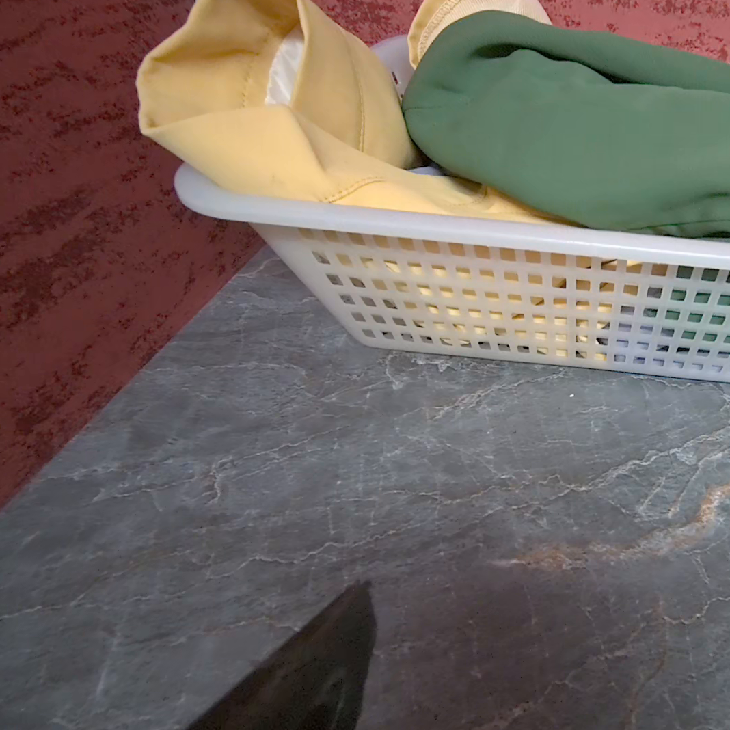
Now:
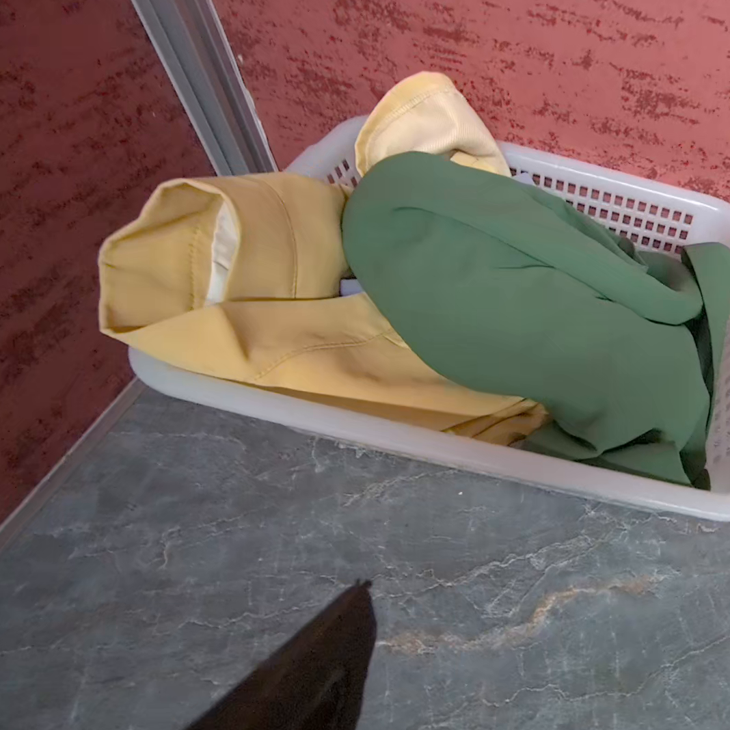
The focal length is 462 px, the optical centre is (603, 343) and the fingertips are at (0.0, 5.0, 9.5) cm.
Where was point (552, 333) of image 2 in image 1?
[678, 128]
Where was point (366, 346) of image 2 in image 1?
[451, 207]
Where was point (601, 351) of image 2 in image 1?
out of view
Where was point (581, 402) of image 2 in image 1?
out of view
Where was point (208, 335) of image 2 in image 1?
[275, 136]
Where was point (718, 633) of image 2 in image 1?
out of view
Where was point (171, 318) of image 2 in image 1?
[229, 111]
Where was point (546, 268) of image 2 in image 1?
[655, 81]
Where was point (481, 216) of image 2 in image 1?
[572, 42]
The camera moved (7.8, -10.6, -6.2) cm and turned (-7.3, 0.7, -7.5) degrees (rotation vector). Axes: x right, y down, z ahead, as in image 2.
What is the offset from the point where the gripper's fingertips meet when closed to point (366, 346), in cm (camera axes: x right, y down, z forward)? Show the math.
In image 1: (451, 207)
Lens distortion: small
With the camera's turn undone = (451, 207) rotated by (7.3, -0.7, 7.5) degrees = (461, 119)
Disparity in y = 119 - 346 = -227 px
Pixels from centre = 119 - 343 = -224 px
Depth = (focal length * move down - pixels from centre * move ahead) / disparity = (462 * (-10.6) - (-224) * (-6.2)) / (-227) = (-4897.2 - 1388.8) / (-227) = -6286 / (-227) = 27.7 cm
Right of the camera = (x - centre x) * depth / focal length = (366 - 603) * 27.7 / 462 = -14.2 cm
Down from the camera = (y - centre y) * depth / focal length = (346 - 343) * 27.7 / 462 = 0.2 cm
From the fingertips = (right, down, depth) - fingertips = (-14.2, 0.2, 27.7) - (0.0, 5.0, 9.5) = (-14.2, -4.8, 18.2) cm
Would closing now pinch that exact spot? no
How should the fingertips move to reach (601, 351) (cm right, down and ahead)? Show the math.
In image 1: out of view, so can't triangulate
Estimated depth ~ 26.5 cm
Right of the camera = (x - centre x) * depth / focal length = (601 - 603) * 26.5 / 462 = -0.1 cm
Down from the camera = (y - centre y) * depth / focal length = (351 - 343) * 26.5 / 462 = 0.5 cm
From the fingertips = (right, down, depth) - fingertips = (-0.1, 0.5, 26.5) - (0.0, 5.0, 9.5) = (-0.1, -4.5, 17.0) cm
Would closing now pinch that exact spot? no
